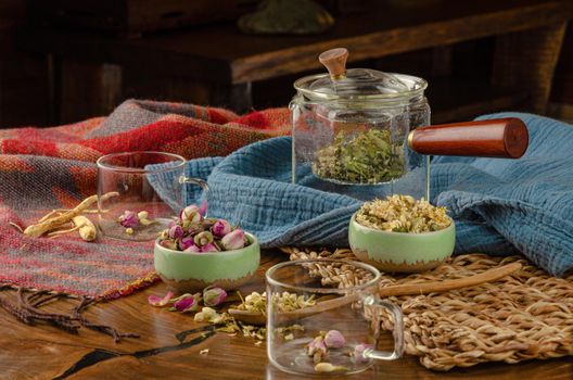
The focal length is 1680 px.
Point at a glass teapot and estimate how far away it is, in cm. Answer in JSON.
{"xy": [377, 133], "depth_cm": 142.8}
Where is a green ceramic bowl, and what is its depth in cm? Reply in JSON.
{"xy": [207, 267], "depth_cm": 130.8}
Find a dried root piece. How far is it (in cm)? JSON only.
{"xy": [64, 216], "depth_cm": 149.7}
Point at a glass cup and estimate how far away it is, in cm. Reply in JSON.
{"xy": [328, 318], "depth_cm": 118.0}
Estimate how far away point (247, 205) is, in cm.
146.8
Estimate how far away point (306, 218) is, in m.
1.435
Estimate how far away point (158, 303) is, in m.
1.314
